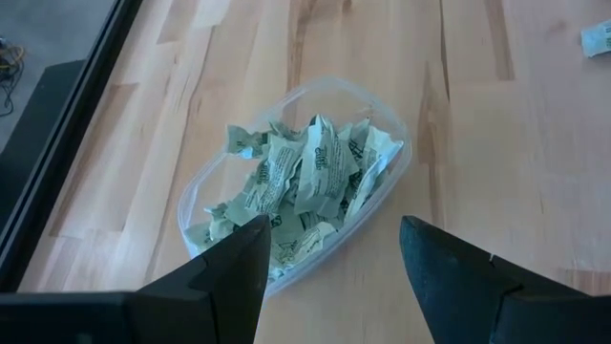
| depth at the spot at pixel (395,60) (cm) | 25.0 |
| range to the spot at pixel (484,196) (cm) | 19.1 |
| the spot at pixel (403,101) observed depth (cm) | 23.4 |
| camera range to the spot at pixel (22,24) (cm) | 232.6 |
